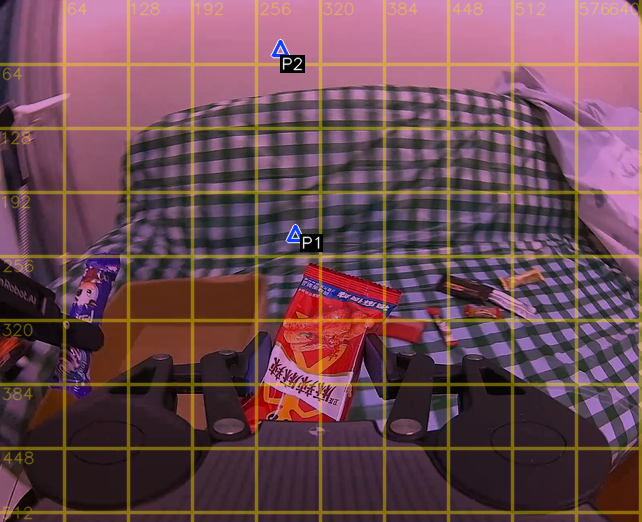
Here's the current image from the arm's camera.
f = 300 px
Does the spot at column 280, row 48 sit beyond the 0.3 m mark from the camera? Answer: Yep.
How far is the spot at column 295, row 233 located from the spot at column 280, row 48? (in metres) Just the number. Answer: 0.545
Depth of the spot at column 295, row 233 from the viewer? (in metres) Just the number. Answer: 0.707
